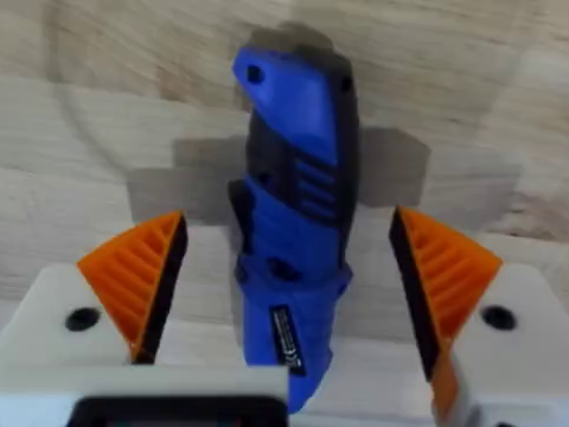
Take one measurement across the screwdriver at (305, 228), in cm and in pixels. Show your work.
Real span ≈ 4.8 cm
Edges: (240, 227), (350, 229)
Apparent span = √((350 − 240)² + (229 − 227)²) = 110 px
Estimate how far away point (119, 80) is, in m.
0.185
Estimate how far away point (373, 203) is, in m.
0.219
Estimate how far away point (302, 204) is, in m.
0.174
